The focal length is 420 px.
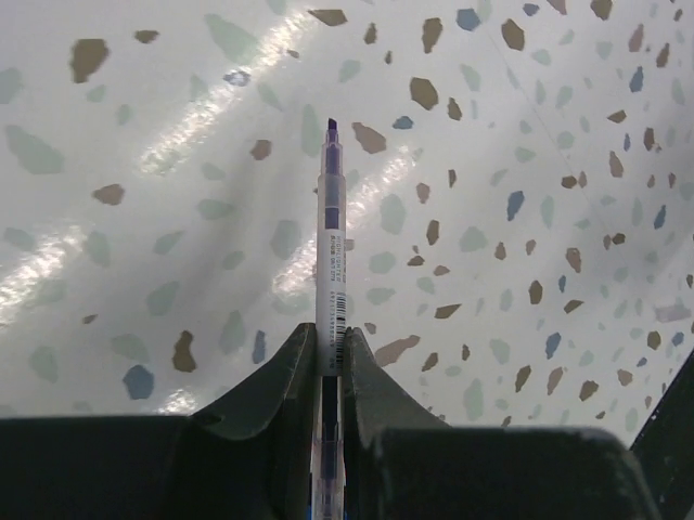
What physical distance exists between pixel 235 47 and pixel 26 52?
0.077 m

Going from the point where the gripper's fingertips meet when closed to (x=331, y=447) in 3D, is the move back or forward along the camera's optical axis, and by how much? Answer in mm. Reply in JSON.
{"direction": "back", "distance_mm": 25}

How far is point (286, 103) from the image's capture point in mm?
195

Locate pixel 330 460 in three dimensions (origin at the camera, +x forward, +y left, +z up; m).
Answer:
(0.122, 0.007, -0.057)

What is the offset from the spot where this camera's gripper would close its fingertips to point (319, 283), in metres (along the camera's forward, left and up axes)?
(-0.010, 0.003, 0.018)

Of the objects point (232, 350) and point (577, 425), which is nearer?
point (232, 350)

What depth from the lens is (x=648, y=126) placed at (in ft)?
0.981

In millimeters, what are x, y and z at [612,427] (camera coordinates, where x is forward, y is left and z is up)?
(326, -201, -128)

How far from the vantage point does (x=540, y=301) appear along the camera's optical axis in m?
0.277

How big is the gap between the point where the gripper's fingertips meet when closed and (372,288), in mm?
80

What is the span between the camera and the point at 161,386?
188mm

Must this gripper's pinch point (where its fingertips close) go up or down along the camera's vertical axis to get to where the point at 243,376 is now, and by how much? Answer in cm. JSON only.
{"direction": "down", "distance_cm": 3.0}

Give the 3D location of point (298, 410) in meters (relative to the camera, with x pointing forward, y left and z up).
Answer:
(0.080, 0.010, -0.028)

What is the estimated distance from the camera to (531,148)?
0.847 feet

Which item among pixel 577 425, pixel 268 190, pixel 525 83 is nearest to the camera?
pixel 268 190

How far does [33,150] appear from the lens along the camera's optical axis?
159 millimetres

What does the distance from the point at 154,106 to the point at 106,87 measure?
0.059ft

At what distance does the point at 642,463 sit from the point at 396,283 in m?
0.286

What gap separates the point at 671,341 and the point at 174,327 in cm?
37.7

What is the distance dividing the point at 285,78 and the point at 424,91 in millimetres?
75

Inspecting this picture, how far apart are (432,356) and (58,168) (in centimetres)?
20.4

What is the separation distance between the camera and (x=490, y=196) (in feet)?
0.820

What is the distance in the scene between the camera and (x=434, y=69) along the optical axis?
0.735 feet

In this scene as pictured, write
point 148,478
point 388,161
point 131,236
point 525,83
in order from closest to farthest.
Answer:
point 148,478
point 131,236
point 388,161
point 525,83

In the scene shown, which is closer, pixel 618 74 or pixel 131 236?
pixel 131 236

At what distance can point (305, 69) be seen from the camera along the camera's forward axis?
0.196 meters

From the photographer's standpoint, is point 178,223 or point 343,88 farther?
point 343,88
